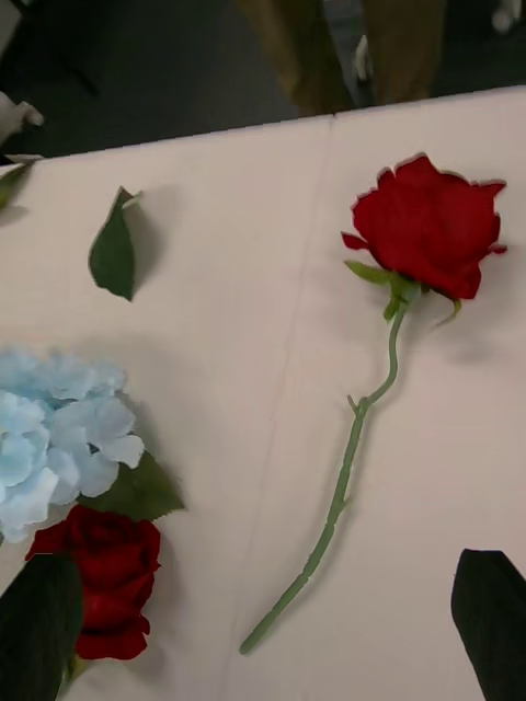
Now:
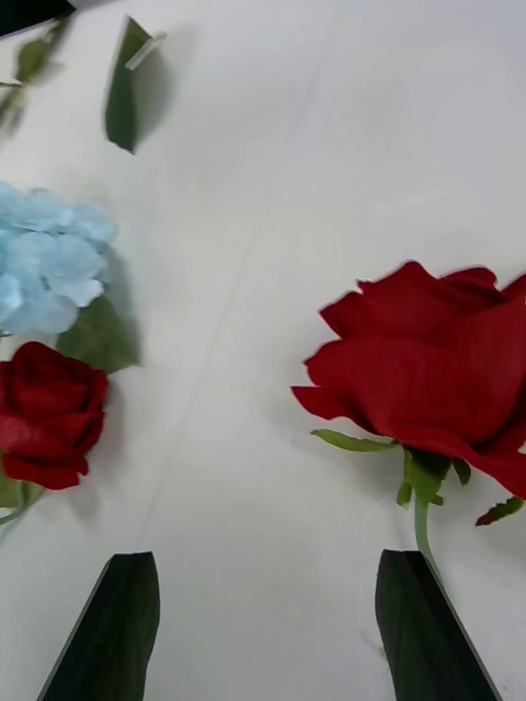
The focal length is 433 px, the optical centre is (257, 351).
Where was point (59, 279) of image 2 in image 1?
[100, 441]
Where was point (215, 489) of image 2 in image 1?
[295, 622]
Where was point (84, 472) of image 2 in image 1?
[147, 631]
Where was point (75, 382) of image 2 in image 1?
[131, 542]
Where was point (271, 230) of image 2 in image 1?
[295, 374]
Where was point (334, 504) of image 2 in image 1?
[415, 617]
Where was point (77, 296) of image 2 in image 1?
[122, 456]
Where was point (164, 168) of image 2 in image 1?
[170, 315]
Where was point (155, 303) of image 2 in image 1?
[188, 447]
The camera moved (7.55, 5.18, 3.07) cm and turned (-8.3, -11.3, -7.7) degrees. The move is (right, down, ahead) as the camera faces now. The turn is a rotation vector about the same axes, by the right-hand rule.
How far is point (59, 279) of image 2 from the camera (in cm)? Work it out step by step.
In image 1: (100, 441)
Lens distortion: small
Without the rotation = (100, 441) rotated by (8.3, 11.3, 7.7) degrees = (187, 359)
Disparity in x = 187 − 59 = 128 px
Pixels from centre = 187 − 257 = -70 px
Depth = (focal length × move right − pixels from centre × move ahead) / disparity = (433 × 7.55 − (-70) × 3.07) / 128 = (3269.15 − (-214.9)) / 128 = 3484.05 / 128 = 27.2 cm
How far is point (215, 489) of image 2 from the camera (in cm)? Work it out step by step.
In image 1: (295, 622)
Lens distortion: small
Without the rotation = (295, 622) rotated by (8.3, 11.3, 7.7) degrees = (346, 556)
Disparity in x = 346 − 215 = 131 px
Pixels from centre = 346 − 257 = 89 px
Depth = (focal length × move right − pixels from centre × move ahead) / disparity = (433 × 7.55 − 89 × 3.07) / 131 = (3269.15 − 273.23) / 131 = 2995.92 / 131 = 22.9 cm
